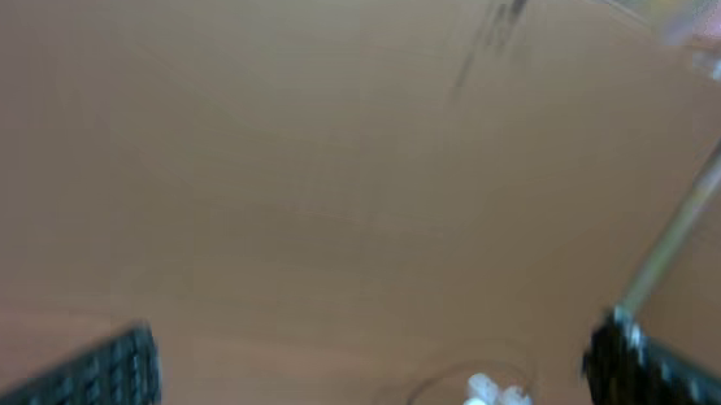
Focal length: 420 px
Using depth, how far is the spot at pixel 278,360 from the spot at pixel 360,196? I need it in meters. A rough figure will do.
0.31 meters.
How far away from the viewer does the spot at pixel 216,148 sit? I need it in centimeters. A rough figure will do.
63 centimeters.
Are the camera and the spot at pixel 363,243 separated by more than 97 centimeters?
No.
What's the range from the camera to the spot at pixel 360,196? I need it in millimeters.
721 millimeters.
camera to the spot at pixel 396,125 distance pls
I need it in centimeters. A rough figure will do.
69 centimeters.
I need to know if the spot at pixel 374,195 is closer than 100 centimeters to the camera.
Yes.
